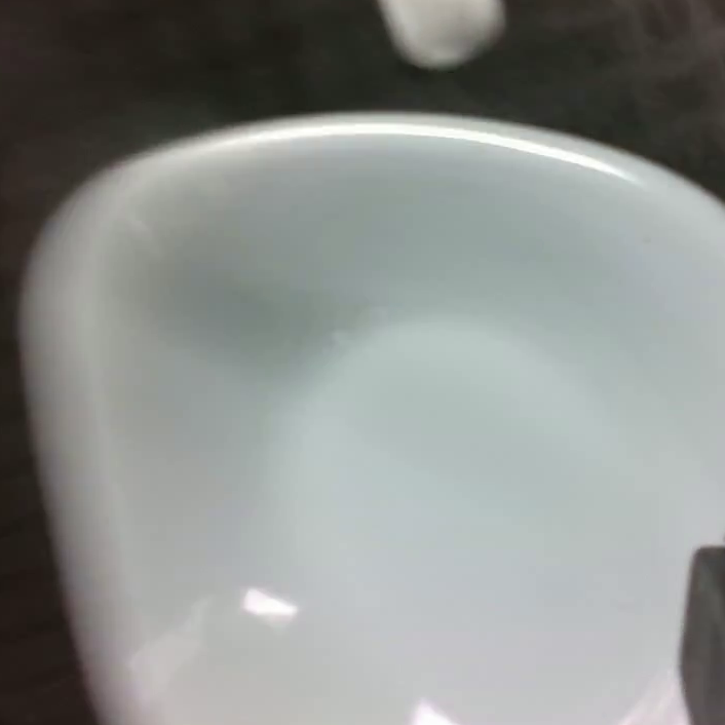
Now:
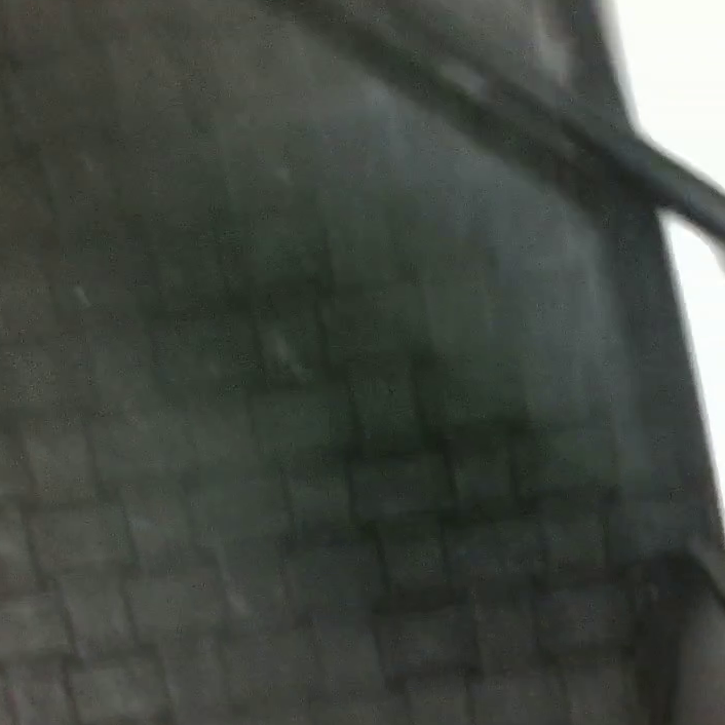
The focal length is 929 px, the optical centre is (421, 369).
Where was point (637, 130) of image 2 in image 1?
out of view
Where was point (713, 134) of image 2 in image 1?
out of view
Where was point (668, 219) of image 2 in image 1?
out of view
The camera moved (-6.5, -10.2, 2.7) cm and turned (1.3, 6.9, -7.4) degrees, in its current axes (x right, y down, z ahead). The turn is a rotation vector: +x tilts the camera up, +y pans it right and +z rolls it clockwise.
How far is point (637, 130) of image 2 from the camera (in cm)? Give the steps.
Match in image 1: out of view, so can't triangulate
Estimated depth ≈ 11.1 cm
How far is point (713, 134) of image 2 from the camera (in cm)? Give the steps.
Match in image 1: out of view, so can't triangulate
Estimated depth ≈ 11.1 cm
